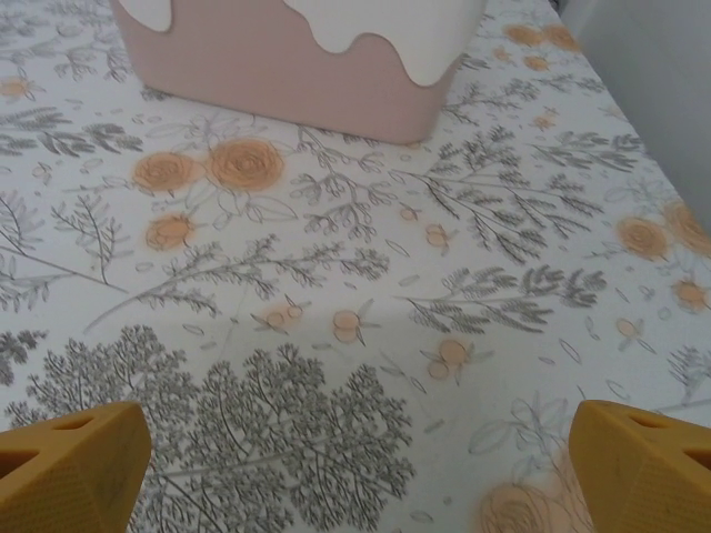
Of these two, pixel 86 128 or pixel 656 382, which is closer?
pixel 656 382

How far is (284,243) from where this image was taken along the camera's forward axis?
208 mm

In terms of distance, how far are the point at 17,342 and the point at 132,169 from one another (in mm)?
96

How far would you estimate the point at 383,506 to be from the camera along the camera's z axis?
154 mm

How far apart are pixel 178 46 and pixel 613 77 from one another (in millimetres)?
449

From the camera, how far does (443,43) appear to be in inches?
7.76

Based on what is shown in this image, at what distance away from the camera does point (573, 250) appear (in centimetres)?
23.1

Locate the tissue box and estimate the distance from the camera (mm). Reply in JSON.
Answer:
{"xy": [290, 56], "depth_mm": 212}

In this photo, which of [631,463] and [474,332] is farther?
[474,332]

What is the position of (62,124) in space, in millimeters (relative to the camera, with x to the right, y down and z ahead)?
(-156, -75, 230)

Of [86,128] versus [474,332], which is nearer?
[474,332]

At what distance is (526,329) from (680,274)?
0.104 meters

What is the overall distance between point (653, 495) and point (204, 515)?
0.133 meters

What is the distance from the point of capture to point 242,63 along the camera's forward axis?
0.722ft

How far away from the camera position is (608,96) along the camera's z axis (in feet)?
1.042

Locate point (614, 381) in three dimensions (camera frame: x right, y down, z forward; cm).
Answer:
(11.5, 5.2, 19.3)

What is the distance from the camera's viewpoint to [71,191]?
208 millimetres

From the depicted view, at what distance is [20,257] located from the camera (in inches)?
7.32
